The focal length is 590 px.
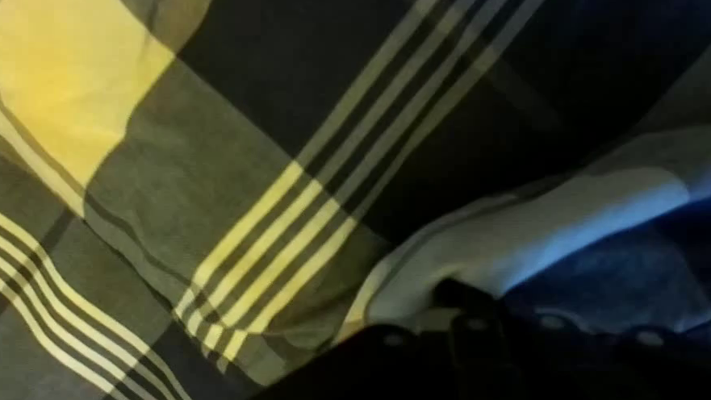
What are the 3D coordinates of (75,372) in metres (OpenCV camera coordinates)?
(-0.155, 0.096, 0.327)

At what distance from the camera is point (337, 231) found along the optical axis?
24.4cm

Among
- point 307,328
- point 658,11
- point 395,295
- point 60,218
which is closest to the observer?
point 395,295

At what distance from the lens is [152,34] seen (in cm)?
23.4

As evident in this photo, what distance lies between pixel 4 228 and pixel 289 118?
186 millimetres

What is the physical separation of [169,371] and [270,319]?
10.1cm

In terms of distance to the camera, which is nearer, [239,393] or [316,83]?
[316,83]

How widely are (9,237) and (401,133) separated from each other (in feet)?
0.73

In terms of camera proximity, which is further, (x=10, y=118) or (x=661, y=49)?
(x=10, y=118)

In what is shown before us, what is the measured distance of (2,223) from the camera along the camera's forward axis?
317mm

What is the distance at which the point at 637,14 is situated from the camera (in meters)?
0.22

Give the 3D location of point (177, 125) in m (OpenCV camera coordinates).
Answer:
(-0.071, -0.030, 0.241)

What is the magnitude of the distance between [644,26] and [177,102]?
0.18 metres

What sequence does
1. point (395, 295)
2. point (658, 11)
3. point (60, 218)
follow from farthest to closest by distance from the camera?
point (60, 218) → point (658, 11) → point (395, 295)

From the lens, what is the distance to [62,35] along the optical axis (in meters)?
0.24

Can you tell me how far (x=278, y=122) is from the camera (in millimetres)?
237

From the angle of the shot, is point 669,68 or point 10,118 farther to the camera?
point 10,118

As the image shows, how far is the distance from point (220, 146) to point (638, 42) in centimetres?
16.6

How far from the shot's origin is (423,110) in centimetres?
23.2

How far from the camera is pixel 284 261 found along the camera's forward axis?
0.25 metres

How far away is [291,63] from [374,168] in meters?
0.05

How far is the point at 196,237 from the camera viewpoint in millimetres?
253

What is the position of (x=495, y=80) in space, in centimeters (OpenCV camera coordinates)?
(5.3, -4.6, 22.9)
